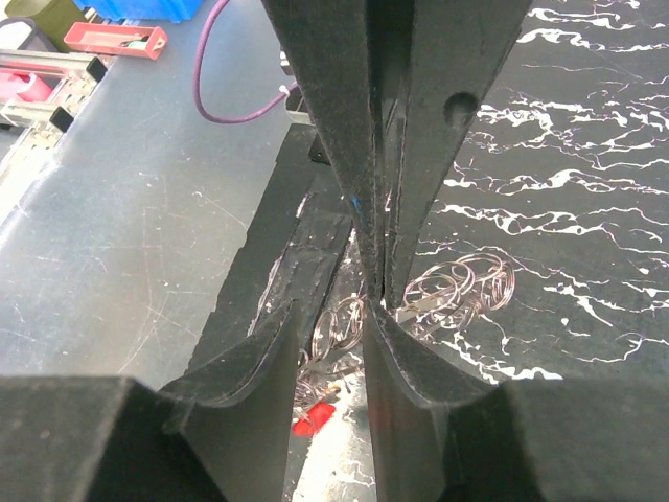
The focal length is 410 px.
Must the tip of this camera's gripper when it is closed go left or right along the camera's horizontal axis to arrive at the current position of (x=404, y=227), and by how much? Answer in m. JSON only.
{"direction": "right", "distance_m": 0.023}

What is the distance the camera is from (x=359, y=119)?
103mm

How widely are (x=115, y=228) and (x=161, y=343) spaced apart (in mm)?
187

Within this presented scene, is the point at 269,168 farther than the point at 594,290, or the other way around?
the point at 269,168

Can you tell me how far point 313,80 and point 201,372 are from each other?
69mm

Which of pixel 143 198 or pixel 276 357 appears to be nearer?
pixel 276 357

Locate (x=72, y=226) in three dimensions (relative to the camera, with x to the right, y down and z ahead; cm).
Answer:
(-36.2, -4.0, 56.0)

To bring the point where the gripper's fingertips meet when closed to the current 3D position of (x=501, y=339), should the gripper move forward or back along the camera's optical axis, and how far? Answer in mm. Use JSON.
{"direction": "forward", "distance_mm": 234}

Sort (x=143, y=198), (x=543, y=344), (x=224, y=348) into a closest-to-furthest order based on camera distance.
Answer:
(x=543, y=344), (x=224, y=348), (x=143, y=198)

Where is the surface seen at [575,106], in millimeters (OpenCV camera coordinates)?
(279, -173, 471)

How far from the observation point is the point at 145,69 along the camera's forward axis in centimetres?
67.0

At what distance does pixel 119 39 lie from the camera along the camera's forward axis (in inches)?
27.34

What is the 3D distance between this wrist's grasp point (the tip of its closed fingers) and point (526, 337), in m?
0.297

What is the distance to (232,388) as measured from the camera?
0.071 metres

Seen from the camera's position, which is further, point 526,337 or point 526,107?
point 526,107

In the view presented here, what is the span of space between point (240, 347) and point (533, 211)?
41.0 centimetres

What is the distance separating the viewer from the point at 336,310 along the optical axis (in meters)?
0.435

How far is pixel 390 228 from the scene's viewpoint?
12.8 cm

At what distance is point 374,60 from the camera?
0.092 m

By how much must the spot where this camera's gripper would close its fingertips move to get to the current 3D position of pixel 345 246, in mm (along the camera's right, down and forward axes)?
(13, -30, 314)

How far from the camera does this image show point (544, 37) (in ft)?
1.717

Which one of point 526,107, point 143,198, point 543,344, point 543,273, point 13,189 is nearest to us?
point 543,344

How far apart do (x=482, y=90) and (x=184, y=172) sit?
52.6cm

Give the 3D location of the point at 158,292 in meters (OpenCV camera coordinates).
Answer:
(-0.209, 0.044, 0.484)

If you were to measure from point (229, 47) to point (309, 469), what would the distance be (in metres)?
0.611

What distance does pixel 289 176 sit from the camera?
0.514m

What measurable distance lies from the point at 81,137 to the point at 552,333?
2.299ft
